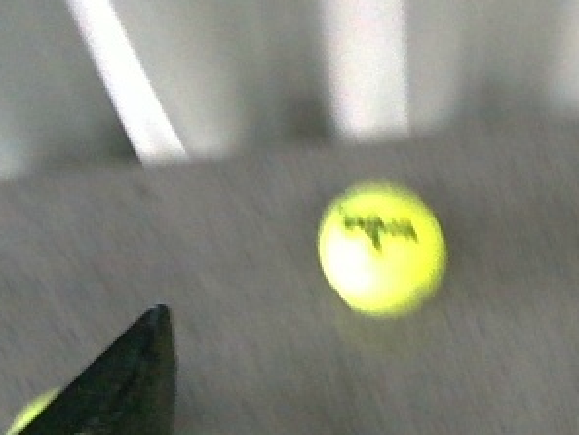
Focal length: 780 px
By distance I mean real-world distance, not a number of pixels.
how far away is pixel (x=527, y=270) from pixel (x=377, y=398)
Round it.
About 12 cm
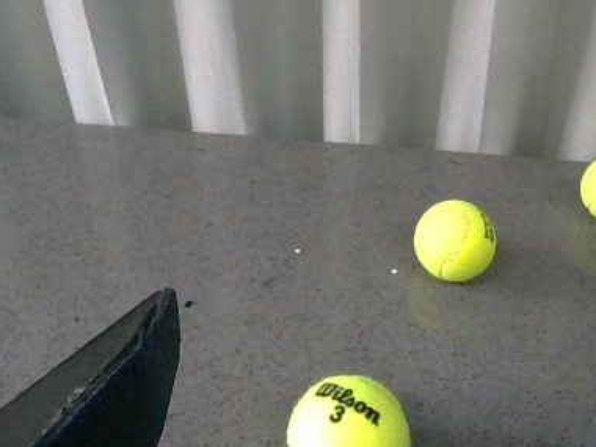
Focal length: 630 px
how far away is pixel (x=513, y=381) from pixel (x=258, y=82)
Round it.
About 43 cm
